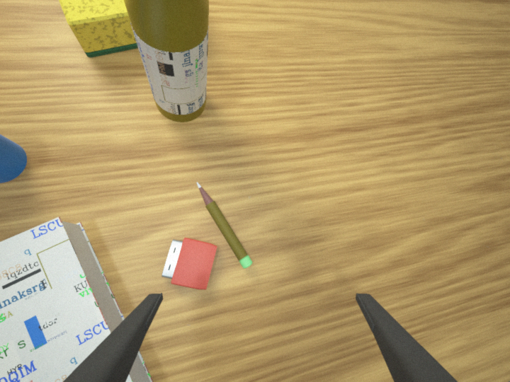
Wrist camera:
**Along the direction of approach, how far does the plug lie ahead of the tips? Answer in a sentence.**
The gripper's remaining advance to be level with the plug is 7.2 cm.

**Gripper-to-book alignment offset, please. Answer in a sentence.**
To center the book on the tool axis, the gripper moves 13.6 cm to the left and 2.9 cm down.

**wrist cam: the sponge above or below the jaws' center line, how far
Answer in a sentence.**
In the gripper's frame, the sponge's up/down displacement from the approach line is 16.4 cm up.

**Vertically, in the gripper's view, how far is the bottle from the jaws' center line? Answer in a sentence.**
In the gripper's frame, the bottle's up/down displacement from the approach line is 13.0 cm up.

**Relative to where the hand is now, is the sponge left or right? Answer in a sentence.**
The lateral correction needed for the sponge is to the left.

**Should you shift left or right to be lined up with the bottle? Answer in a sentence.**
Aligning the TCP with the bottle requires a shift to the left.

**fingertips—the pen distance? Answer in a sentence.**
The separation between the fingertips and the pen measures 9.8 cm.

